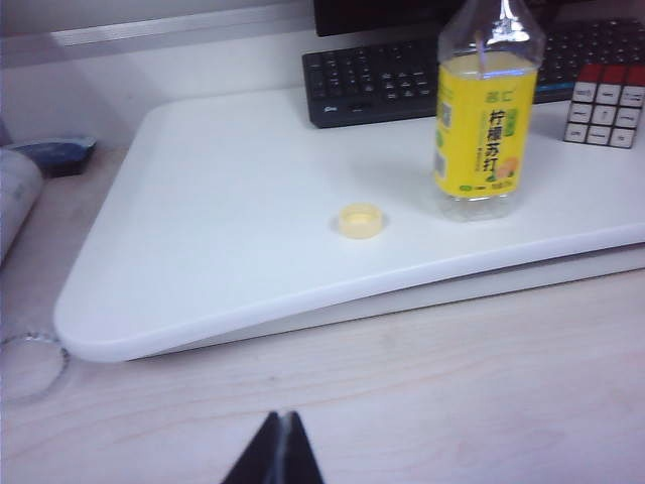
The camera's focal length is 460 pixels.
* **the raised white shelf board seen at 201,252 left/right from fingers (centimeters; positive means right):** -8.9
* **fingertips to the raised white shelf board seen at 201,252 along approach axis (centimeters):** 22.5
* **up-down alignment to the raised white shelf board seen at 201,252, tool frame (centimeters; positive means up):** -9.0
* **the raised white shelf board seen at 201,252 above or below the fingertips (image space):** above
